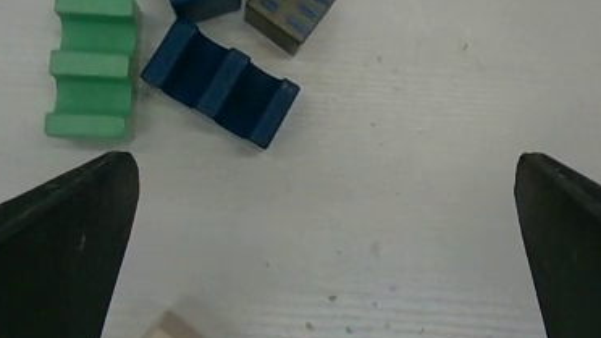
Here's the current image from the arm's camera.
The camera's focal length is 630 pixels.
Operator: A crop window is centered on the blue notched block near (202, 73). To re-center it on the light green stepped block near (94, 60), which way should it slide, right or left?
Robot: Left.
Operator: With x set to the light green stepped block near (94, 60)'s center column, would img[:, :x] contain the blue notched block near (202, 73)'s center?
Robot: No.
